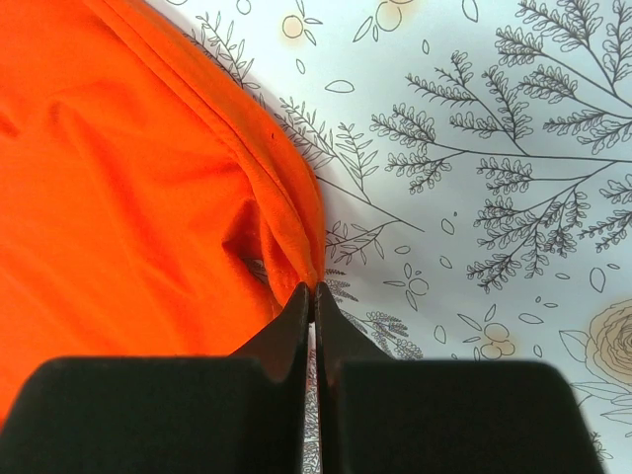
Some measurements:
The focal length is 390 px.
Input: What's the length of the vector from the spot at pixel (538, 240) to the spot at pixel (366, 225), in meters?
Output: Approximately 0.065 m.
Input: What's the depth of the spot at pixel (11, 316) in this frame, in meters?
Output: Approximately 0.258 m.
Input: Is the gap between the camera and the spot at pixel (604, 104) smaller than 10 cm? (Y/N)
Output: N.
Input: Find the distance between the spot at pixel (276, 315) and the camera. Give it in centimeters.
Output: Approximately 18.2 cm.
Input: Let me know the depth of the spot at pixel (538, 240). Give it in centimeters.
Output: Approximately 14.4 cm.
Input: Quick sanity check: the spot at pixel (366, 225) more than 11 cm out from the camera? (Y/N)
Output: Y.
